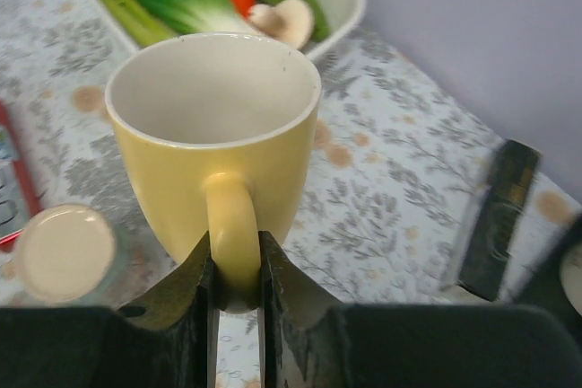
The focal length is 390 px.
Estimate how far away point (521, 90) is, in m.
0.435
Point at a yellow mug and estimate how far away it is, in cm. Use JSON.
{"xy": [216, 123], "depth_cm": 19.3}
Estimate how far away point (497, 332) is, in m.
0.032
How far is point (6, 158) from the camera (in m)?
0.414
